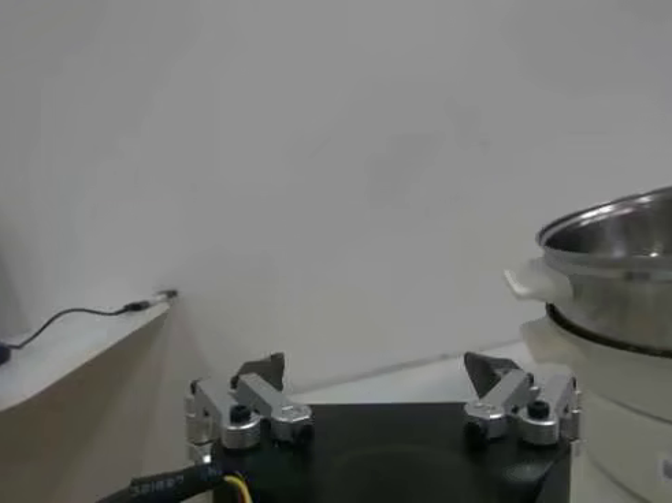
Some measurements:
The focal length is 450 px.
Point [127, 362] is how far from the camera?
It's 81 centimetres away.
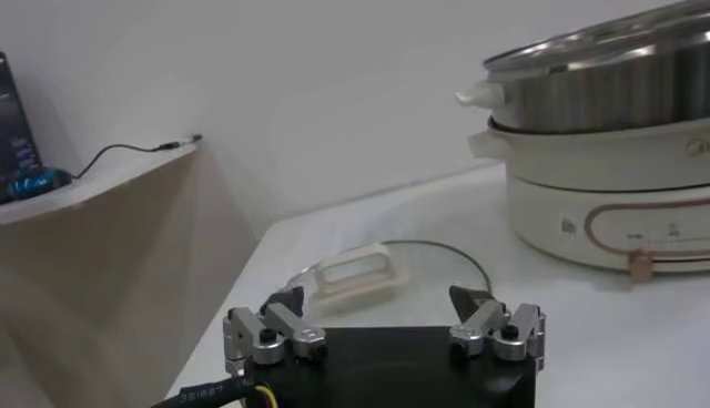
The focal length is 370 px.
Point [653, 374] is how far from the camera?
It's 26 centimetres away.
